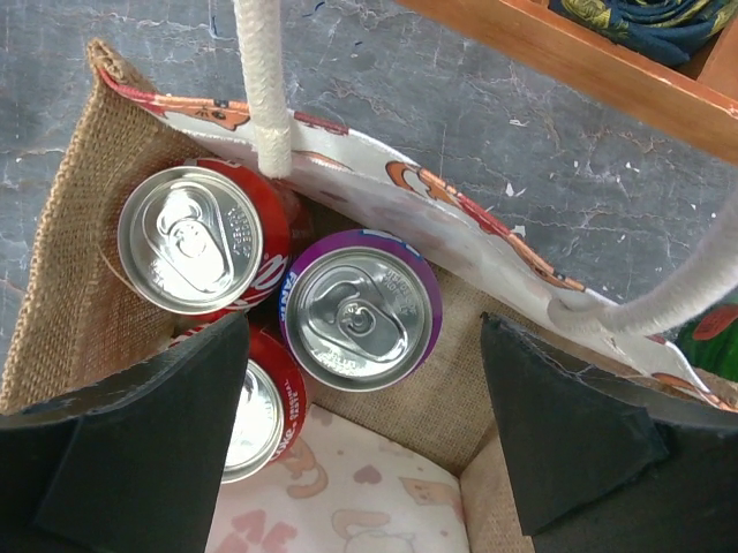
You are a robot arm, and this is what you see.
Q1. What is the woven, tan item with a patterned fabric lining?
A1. It is a burlap-style bag with a printed lining.

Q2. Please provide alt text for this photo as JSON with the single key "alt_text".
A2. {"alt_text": "A view from above of drink cans inside a lined woven bag, with dark gripper fingers reaching in."}

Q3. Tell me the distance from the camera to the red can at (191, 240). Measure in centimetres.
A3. 16.1 cm

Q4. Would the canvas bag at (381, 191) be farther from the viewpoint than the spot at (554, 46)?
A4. no

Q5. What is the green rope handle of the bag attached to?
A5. The handle is white, not green; it is attached to the bag's rim.

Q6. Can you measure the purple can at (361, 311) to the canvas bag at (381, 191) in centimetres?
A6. 4.5 cm

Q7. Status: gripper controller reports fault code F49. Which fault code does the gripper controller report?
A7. Fault code F49

